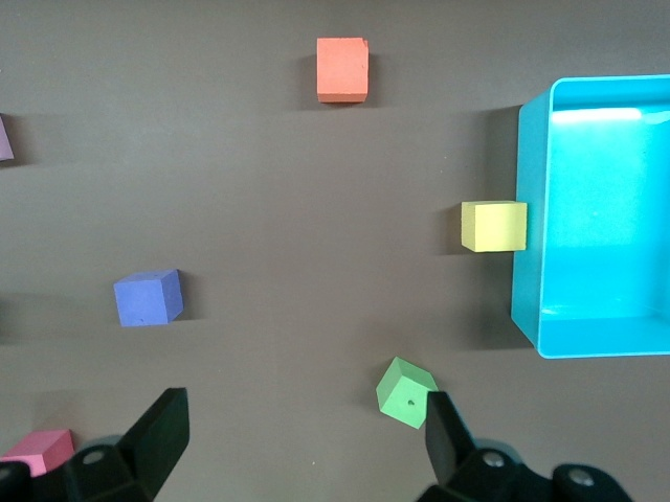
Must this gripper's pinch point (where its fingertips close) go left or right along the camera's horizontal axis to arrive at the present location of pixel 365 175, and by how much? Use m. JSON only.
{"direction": "right", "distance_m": 0.049}

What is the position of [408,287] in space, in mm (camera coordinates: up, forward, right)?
(-49, 576, 101)

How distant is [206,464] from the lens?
0.628 m

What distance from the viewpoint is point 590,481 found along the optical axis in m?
0.093

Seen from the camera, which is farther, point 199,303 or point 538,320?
point 199,303

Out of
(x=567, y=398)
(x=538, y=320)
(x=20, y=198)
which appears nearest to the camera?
(x=538, y=320)

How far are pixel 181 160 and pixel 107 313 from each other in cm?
24.9

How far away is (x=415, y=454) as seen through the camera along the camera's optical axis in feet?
2.046

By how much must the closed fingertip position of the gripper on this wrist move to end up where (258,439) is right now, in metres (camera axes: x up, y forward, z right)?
(-0.228, 0.456, -0.112)

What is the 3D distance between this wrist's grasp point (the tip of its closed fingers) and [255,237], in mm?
419

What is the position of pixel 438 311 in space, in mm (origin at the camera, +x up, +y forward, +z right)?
(-84, 582, 144)

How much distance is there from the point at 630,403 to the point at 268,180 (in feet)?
2.070

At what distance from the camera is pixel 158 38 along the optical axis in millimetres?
514

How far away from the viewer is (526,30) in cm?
51.2

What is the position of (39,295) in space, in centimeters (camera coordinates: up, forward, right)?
(-6.2, 57.8, -43.0)

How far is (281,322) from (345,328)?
0.309 ft

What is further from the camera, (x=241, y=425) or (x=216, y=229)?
(x=241, y=425)

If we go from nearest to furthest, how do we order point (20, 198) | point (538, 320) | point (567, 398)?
point (538, 320) < point (20, 198) < point (567, 398)

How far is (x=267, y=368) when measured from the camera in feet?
1.964

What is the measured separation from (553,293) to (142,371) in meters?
0.610

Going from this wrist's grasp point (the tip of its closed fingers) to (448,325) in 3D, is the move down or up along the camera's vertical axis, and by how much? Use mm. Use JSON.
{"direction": "down", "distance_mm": 46}

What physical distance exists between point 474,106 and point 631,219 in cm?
27.0

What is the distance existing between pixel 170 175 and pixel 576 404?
0.679 metres

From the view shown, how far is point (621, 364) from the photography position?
596 millimetres

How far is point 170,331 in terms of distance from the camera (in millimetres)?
588

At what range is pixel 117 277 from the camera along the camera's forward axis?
1.881 feet
